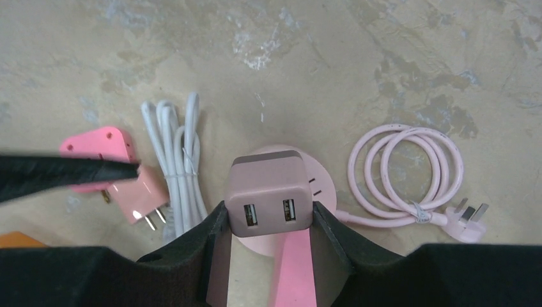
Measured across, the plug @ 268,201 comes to 1.5 inches.
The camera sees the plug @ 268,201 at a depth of 4.9 inches.
